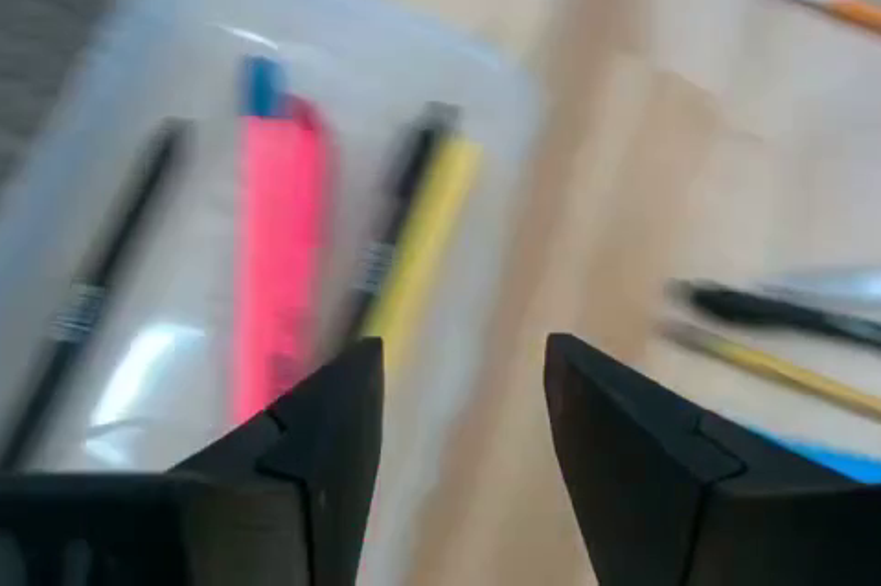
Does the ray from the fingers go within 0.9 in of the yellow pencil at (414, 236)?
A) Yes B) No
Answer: A)
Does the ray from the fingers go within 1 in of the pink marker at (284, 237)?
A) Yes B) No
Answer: B)
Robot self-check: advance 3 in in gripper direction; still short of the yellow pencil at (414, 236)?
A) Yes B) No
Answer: A)
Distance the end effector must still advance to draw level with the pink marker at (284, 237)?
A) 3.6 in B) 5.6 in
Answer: A)
